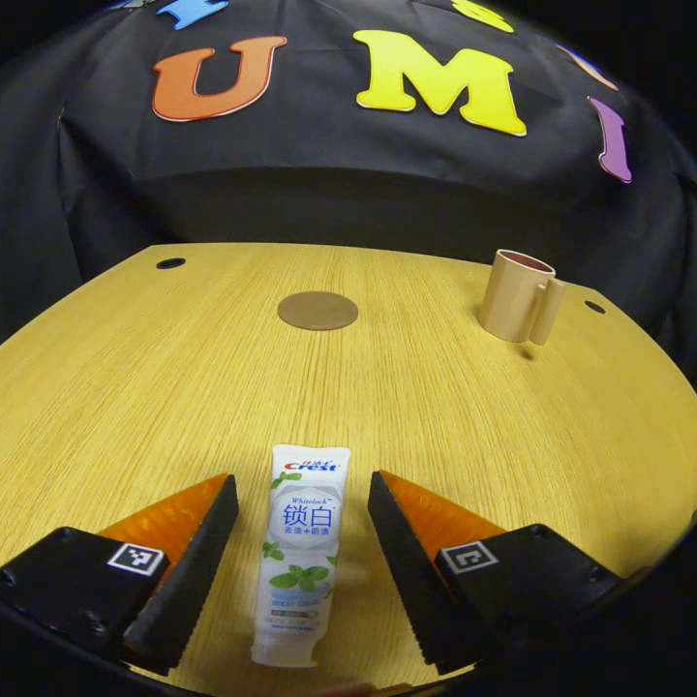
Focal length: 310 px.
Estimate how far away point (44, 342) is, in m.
0.296
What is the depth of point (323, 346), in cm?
30.5
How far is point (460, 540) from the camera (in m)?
0.077
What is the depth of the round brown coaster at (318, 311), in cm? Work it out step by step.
Real size ≈ 9.7 cm
Opposite edges: (277, 310), (358, 310)
Size in pixels = 358 - 277 = 81 px
Distance from the camera = focal length × real size / size in pixels = 310 × 9.7 / 81 = 37.1 cm
